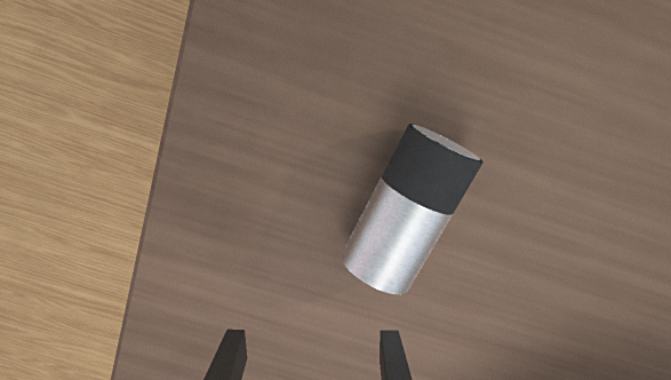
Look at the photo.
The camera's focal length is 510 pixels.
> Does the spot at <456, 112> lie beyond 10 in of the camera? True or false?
False.
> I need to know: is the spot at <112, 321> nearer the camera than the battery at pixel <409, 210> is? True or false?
False.
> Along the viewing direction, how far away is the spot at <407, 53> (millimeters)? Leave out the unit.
165
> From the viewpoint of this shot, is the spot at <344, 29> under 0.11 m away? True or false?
False.
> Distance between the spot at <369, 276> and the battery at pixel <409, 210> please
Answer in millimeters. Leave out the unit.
25
